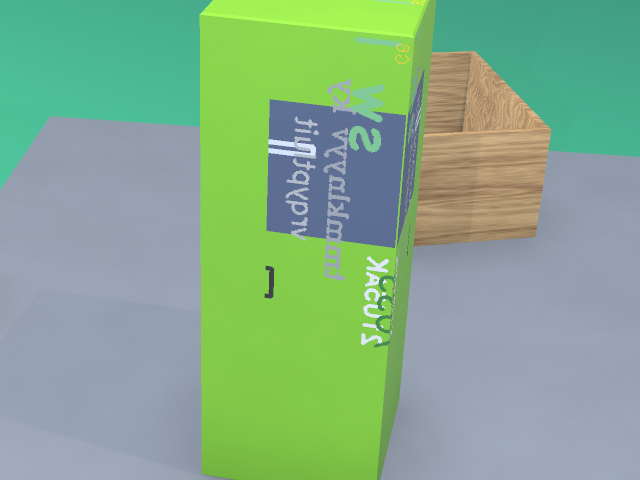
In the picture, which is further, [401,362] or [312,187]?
[401,362]

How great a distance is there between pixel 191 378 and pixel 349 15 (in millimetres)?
217

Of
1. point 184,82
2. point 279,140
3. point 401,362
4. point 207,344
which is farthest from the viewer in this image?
point 184,82

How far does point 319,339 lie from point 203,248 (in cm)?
5.6

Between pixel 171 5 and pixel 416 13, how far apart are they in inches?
25.67

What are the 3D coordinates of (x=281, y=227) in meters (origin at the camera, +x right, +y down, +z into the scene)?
(-0.014, -0.005, 0.436)

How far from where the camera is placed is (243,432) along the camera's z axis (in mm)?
484

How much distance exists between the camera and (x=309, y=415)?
0.474m

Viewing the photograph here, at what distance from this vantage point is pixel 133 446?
51.4cm

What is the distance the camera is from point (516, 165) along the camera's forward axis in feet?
2.192

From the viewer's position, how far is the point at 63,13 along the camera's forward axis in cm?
100.2

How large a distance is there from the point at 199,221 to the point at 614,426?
0.882 ft

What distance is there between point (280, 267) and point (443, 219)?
245mm

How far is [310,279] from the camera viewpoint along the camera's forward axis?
0.444m

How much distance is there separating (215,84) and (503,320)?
0.256m

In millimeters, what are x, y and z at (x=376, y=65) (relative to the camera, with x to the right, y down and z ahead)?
(19, -58, 400)

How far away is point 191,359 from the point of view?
22.53 inches

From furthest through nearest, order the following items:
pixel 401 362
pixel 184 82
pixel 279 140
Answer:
1. pixel 184 82
2. pixel 401 362
3. pixel 279 140

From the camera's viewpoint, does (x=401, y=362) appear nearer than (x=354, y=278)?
No

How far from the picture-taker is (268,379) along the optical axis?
0.469 m

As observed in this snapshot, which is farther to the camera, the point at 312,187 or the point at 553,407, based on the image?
the point at 553,407

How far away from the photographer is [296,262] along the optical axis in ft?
1.450

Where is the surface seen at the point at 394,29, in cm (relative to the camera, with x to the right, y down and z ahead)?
(2.4, -6.9, 39.7)
